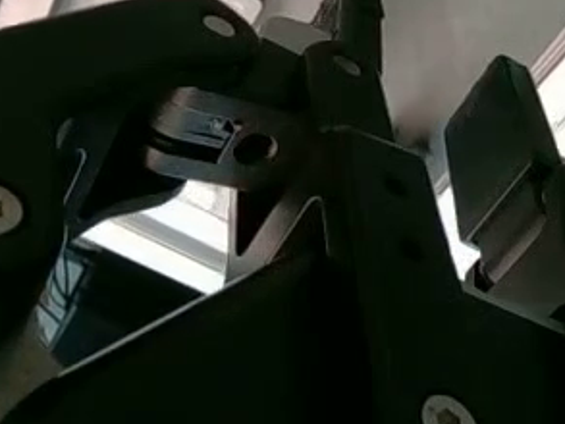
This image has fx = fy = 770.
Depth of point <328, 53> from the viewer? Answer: 11.9cm
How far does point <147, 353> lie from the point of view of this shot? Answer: 7.1cm
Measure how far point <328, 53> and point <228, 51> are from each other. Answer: 1.8cm
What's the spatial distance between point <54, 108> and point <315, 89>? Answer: 3.7cm
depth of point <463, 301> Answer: 8.3cm
